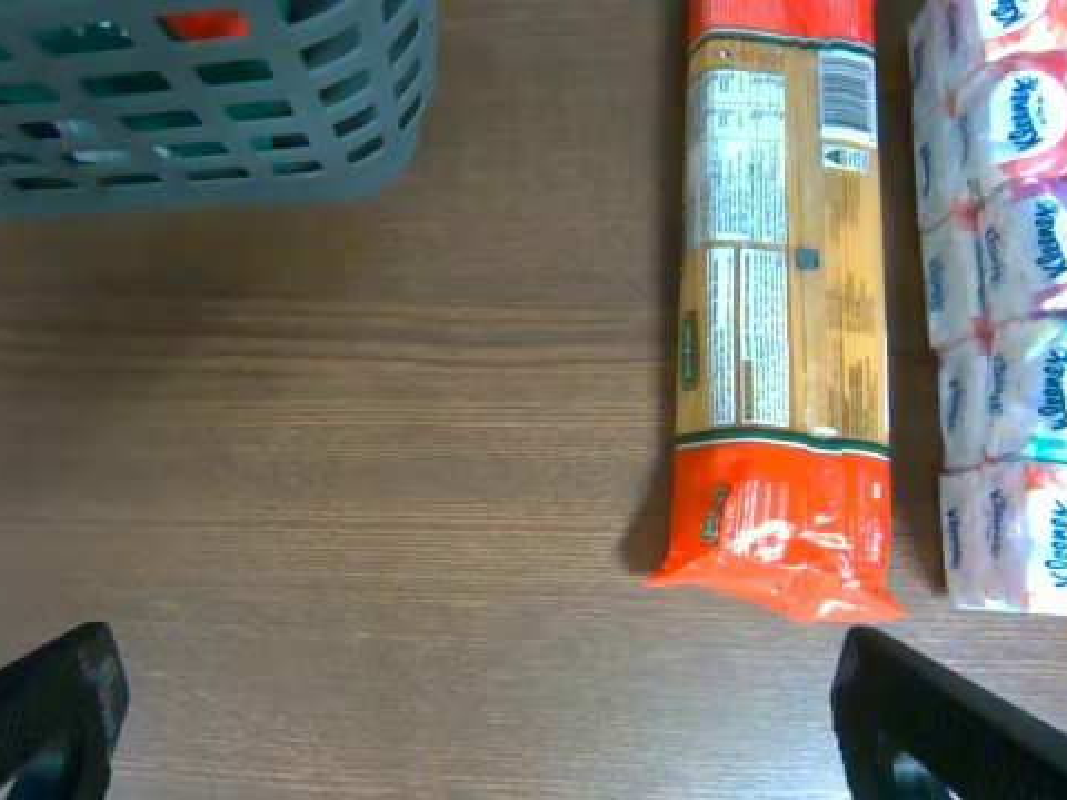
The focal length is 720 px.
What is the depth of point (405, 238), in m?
0.340
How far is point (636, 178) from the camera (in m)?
0.340
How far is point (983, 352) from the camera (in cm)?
28.2
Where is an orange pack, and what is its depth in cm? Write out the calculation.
Location: (781, 530)
Edge pixels: (681, 311), (883, 311)
Apparent size = 883 - 681 = 202 px
Physical size: about 8.1 cm
Distance = focal length * physical size / apparent size = 720 * 8.1 / 202 = 28.9 cm
